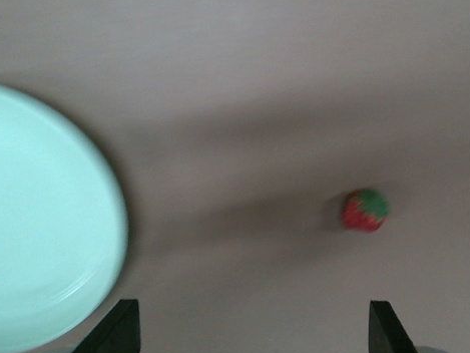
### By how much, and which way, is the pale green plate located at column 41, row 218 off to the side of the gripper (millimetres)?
For the pale green plate located at column 41, row 218: 163 millimetres to the left.

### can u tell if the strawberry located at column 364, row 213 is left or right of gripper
I'm going with right.

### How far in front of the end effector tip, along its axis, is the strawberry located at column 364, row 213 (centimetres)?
13.1 centimetres from the fingertips.

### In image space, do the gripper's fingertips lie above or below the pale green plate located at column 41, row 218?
The gripper's fingertips appear below the pale green plate located at column 41, row 218 in the picture.

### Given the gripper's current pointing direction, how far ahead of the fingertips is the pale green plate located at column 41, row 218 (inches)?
Something like 4.6 inches.

